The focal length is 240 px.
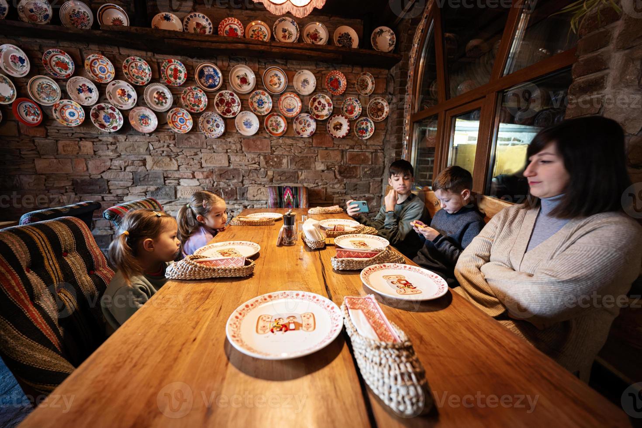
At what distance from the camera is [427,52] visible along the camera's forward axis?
2875 mm

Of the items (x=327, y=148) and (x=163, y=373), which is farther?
(x=327, y=148)

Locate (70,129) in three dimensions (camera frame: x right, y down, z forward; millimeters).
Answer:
(-3027, -1025, 2857)

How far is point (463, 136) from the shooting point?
2.27 metres

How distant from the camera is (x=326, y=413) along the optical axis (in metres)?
0.44

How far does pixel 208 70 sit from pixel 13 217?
118 inches

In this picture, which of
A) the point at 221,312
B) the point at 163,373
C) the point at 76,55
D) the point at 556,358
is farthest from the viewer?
the point at 76,55

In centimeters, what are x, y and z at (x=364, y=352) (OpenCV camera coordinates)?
(9, 30, 51)

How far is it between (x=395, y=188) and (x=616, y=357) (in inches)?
59.1

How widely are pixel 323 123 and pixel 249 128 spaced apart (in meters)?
1.01

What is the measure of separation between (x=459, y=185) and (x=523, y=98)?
2.67 feet

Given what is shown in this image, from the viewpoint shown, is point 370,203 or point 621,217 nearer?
point 621,217

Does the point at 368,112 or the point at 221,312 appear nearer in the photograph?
the point at 221,312

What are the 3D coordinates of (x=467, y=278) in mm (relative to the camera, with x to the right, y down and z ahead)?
(641, 283, 1039)

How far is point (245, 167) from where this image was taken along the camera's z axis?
10.7 feet

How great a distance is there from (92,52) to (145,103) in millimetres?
719

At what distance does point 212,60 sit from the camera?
2.94m

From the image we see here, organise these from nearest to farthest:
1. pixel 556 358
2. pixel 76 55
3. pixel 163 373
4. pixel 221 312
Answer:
pixel 163 373 < pixel 221 312 < pixel 556 358 < pixel 76 55

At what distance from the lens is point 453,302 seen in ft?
2.60

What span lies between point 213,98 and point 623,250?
143 inches

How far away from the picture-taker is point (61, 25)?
2463 mm

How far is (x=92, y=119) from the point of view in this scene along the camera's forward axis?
2828 mm

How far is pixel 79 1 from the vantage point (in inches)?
102
